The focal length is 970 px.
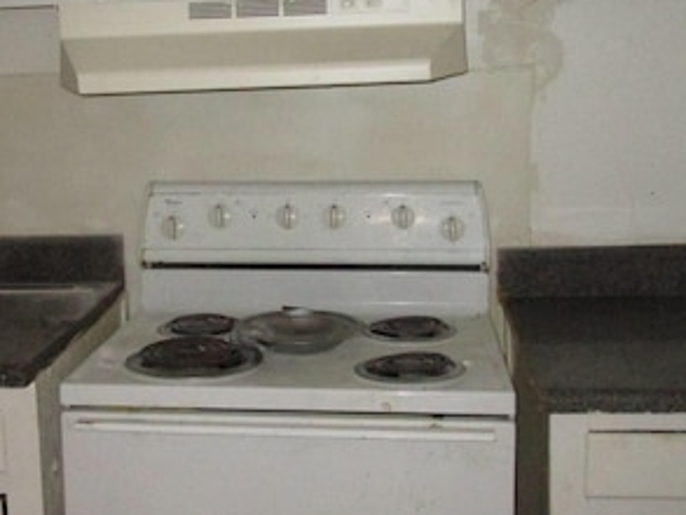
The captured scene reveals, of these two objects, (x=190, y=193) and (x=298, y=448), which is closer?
(x=298, y=448)

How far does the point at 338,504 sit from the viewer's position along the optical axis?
152 centimetres

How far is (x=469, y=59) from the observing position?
2005 millimetres

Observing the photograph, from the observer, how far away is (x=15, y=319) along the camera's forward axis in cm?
184

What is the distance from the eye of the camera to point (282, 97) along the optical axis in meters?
2.04

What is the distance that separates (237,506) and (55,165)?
937 millimetres

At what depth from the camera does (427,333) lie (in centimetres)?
182

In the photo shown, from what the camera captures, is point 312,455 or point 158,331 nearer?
point 312,455

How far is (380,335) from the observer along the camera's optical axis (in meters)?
1.82

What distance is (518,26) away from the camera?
1981mm

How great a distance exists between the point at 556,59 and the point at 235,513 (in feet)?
3.64

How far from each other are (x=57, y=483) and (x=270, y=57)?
837 millimetres

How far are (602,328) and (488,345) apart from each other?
222 mm

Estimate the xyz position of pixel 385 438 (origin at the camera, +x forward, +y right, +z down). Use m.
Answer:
(1.50, 0.06, 0.27)

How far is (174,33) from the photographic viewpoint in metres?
1.73

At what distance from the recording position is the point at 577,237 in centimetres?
206

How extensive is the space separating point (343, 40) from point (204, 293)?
2.00 ft

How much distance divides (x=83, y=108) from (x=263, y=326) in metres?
0.65

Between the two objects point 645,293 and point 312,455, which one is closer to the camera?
point 312,455

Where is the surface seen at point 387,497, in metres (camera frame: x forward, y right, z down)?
(1.51, 0.07, 0.37)

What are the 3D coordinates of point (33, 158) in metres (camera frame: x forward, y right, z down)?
(2.09, -0.68, -0.22)
